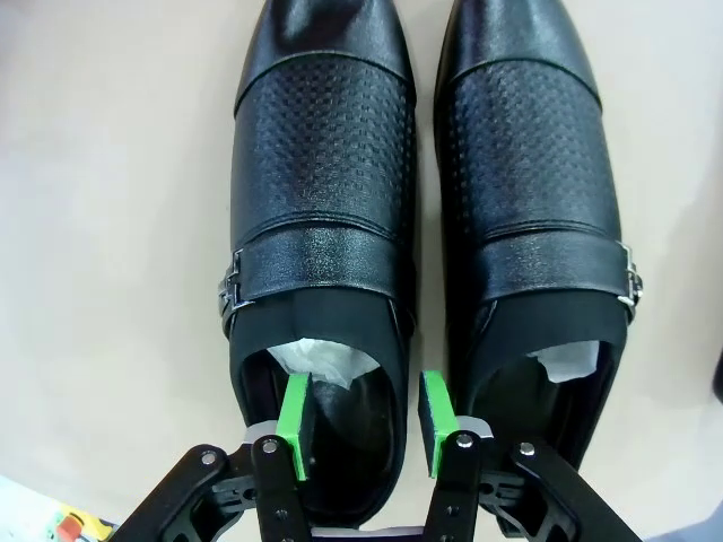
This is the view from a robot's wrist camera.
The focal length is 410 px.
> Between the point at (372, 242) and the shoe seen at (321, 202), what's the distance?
22 millimeters
